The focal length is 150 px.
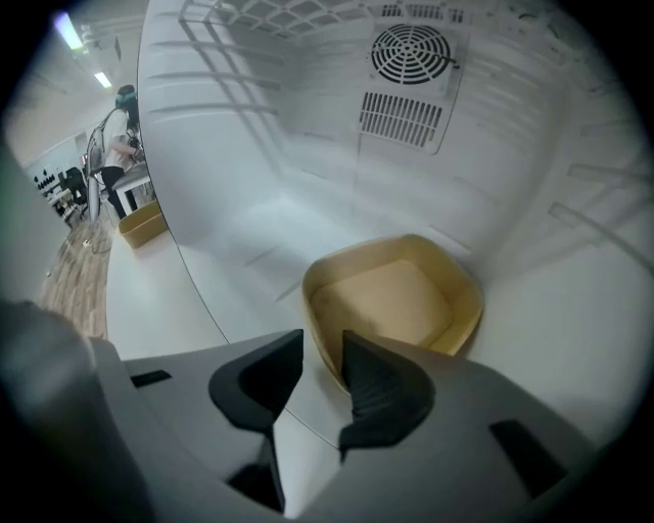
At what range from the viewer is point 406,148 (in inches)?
5.30

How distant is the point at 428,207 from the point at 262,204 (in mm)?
264

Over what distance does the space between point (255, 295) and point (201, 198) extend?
167 millimetres

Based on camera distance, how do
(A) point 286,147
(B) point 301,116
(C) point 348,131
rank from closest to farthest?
1. (C) point 348,131
2. (B) point 301,116
3. (A) point 286,147

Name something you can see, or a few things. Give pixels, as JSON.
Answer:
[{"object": "tan open container", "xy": [394, 301]}]

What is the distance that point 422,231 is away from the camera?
0.168m

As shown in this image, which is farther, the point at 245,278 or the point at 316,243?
the point at 316,243

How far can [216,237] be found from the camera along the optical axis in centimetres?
20.2

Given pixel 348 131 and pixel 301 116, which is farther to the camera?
pixel 301 116

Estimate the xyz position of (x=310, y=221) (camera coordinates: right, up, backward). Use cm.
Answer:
(-2.7, 6.2, -24.9)

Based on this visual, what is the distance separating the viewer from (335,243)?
0.215 metres

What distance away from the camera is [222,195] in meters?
0.201

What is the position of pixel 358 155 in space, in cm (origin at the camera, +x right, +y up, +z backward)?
(4.0, 13.0, -17.2)

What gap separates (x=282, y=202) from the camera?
28.0 centimetres

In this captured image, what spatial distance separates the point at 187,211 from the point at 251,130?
150 mm

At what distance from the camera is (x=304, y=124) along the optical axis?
0.188 m

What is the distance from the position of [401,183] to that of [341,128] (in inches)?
4.13

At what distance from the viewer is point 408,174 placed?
0.148 metres
